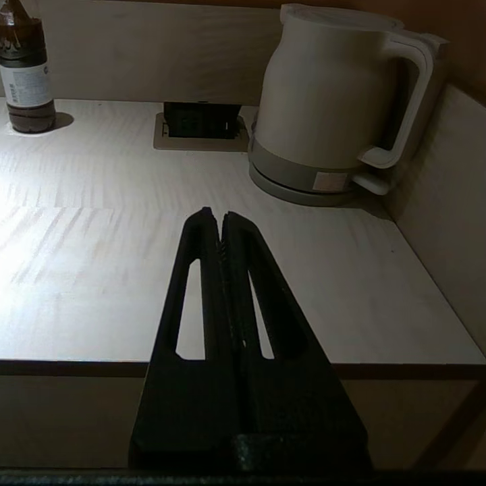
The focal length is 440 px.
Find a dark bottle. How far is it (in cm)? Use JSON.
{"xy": [17, 28], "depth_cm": 54.0}
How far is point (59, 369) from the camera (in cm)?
32.5
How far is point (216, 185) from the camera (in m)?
0.526
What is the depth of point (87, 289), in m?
0.381
